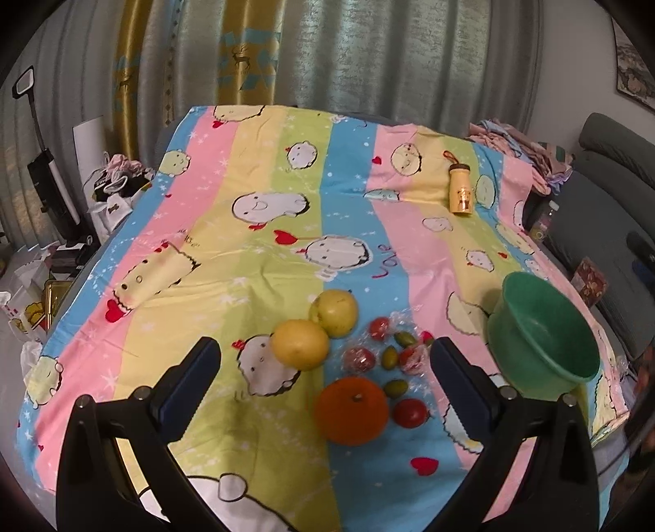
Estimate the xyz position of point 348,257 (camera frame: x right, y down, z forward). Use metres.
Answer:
(0.030, -0.016, 0.383)

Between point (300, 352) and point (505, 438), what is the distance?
0.204 meters

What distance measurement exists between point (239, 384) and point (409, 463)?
17.4cm

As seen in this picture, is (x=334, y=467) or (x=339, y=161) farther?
(x=339, y=161)

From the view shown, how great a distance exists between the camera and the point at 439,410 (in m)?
0.218

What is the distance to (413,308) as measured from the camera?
0.329 meters

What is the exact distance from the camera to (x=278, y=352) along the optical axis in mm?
232

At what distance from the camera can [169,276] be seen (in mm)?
322

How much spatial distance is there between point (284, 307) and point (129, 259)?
28.0 cm

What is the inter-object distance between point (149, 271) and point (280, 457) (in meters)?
0.311

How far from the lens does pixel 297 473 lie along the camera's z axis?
6.12 inches

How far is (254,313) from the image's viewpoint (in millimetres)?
276

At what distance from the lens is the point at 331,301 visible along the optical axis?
266 mm

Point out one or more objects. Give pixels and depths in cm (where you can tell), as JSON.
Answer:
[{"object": "green bowl", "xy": [544, 339]}, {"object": "cloth", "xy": [245, 172], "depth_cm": 57.8}, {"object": "grey sofa", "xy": [605, 196]}, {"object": "yellow-green apple", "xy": [334, 313], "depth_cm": 26.1}, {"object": "yellow bottle", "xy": [460, 188], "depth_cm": 58.8}, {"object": "orange fruit", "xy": [351, 410], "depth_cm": 17.7}]

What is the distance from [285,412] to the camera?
0.681ft

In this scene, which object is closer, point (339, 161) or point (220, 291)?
point (220, 291)

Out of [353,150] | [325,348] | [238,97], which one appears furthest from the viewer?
[238,97]

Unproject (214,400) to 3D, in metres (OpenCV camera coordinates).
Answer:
(-0.101, 0.117, 0.184)
